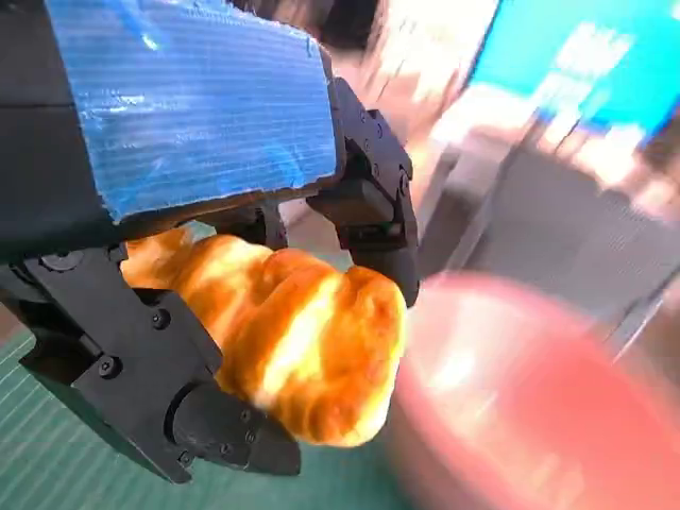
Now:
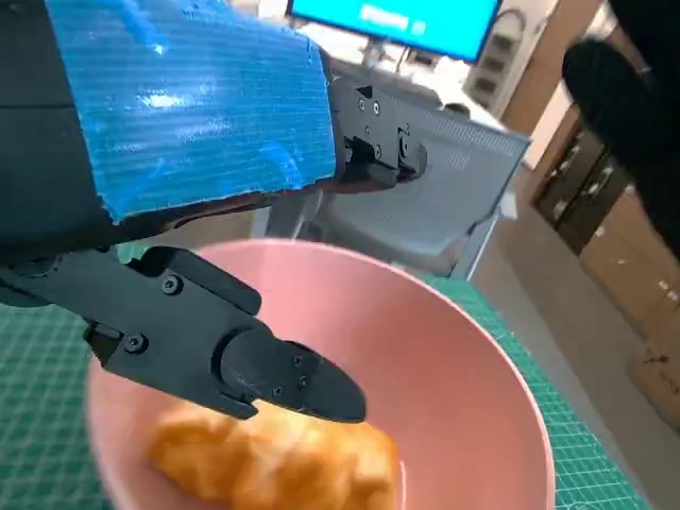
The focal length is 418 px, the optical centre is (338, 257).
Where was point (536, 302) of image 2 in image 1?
out of view
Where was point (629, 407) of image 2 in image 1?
out of view
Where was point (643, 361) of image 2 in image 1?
out of view
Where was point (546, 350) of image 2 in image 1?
out of view
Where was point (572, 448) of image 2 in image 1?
out of view
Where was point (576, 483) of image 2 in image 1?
out of view
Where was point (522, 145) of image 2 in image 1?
out of view
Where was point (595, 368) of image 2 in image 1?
out of view
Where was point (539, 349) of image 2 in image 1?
out of view
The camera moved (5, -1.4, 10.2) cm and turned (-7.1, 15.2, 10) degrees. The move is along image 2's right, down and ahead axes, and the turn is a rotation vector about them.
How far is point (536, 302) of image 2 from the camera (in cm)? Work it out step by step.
In image 1: out of view, so can't triangulate
Depth ~ 213.0 cm
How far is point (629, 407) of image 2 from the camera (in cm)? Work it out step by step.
In image 1: out of view, so can't triangulate
Depth ~ 161.8 cm
